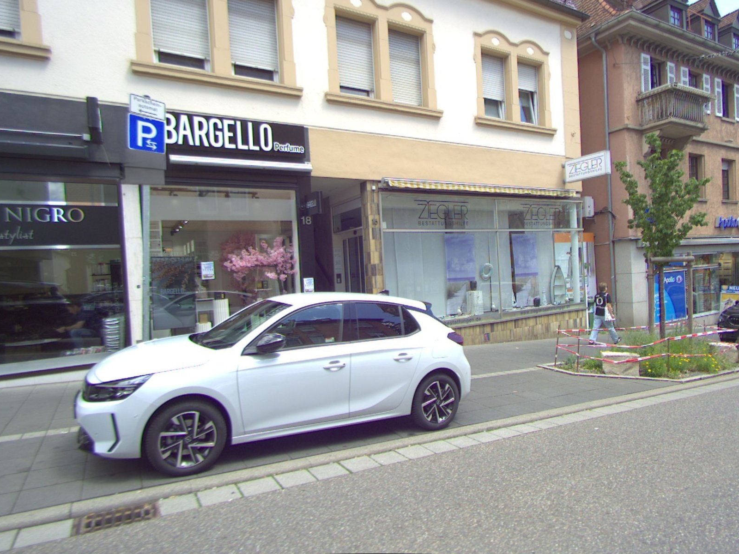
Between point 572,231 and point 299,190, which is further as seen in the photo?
point 572,231

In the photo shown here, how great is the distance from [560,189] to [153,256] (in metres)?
10.6

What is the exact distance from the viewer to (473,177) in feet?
37.4

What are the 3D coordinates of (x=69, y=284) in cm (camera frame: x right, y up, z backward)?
(-737, -18, -1142)

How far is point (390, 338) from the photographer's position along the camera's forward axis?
4.76 m

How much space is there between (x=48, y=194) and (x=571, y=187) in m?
12.4

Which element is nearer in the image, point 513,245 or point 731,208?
point 513,245

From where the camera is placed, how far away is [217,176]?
836cm

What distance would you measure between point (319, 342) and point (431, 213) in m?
7.83

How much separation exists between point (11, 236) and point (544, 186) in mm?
11716

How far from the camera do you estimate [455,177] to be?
438 inches

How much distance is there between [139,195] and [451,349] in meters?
5.88

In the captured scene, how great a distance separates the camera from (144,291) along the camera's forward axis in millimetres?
7895

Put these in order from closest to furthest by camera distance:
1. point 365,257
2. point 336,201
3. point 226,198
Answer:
point 226,198
point 365,257
point 336,201

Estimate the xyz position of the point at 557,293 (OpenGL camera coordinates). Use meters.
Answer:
(5.76, -0.48, -13.76)

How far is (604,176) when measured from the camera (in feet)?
49.1

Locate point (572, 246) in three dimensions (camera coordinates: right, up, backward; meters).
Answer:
(6.06, 0.88, -13.45)

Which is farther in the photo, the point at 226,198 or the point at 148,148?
the point at 226,198

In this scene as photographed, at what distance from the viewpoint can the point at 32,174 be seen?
7034mm

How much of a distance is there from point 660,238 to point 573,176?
4205 millimetres

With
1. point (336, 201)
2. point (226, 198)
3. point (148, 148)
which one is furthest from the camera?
point (336, 201)

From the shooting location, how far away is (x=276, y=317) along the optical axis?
438 cm

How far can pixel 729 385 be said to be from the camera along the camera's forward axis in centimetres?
685
